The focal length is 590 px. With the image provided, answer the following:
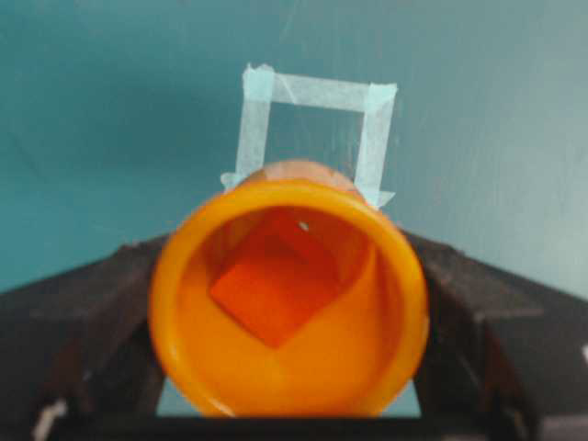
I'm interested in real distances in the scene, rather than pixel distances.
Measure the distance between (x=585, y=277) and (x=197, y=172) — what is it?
17.0 cm

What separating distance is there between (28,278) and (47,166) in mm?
51

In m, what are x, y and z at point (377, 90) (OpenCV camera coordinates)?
(0.036, -0.049, 0.227)

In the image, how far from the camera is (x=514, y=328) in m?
0.082

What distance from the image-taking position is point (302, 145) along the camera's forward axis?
0.233 meters

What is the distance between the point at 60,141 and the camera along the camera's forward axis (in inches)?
9.24

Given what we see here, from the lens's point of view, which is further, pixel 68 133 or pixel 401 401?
pixel 401 401

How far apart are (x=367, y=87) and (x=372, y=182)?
38 millimetres

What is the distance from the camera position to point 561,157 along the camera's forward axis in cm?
23.4

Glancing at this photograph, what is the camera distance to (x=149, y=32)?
0.730ft

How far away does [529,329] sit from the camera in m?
0.082

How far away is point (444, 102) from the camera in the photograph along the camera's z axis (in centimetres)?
22.8

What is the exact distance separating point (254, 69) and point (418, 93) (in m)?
0.064

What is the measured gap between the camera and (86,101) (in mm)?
230

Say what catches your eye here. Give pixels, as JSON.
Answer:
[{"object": "cup", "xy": [287, 298]}]

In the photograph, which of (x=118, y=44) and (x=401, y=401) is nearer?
(x=118, y=44)

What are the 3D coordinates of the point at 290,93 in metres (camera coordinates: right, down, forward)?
(0.003, -0.048, 0.228)
